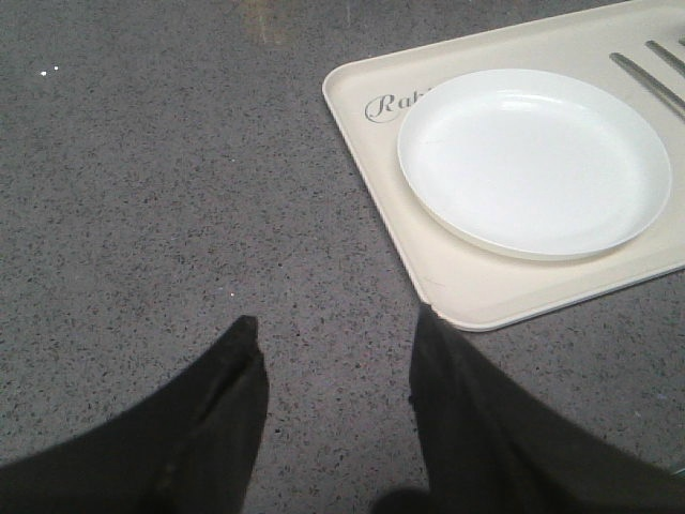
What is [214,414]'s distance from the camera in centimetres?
8.1

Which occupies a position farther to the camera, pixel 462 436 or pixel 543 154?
pixel 543 154

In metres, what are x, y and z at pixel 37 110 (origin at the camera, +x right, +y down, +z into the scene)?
(-0.261, -0.104, 0.452)

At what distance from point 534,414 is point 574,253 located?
0.28 metres

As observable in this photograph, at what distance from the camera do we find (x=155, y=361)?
305 millimetres

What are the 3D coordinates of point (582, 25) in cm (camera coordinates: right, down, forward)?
(22.4, -19.4, 49.5)

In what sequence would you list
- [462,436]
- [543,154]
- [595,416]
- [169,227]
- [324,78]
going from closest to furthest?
[462,436] < [595,416] < [169,227] < [543,154] < [324,78]

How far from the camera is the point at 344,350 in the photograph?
0.30m

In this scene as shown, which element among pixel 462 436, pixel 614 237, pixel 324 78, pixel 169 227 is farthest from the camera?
pixel 324 78

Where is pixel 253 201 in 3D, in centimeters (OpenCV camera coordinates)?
(-6.5, -2.3, 37.8)

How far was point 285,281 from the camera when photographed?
13.22 inches

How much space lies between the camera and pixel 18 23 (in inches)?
21.34

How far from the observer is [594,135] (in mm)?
402

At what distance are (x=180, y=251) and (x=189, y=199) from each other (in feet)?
0.15

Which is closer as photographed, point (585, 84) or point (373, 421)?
point (373, 421)

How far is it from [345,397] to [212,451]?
0.22m

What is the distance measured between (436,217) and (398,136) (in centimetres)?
7.4

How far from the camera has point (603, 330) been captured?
306mm

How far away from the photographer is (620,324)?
0.31 metres

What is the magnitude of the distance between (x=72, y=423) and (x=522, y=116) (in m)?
0.37

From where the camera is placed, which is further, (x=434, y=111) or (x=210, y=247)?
(x=434, y=111)

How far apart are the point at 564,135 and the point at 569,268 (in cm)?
12.3

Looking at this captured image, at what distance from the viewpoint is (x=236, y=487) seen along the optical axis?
95 mm
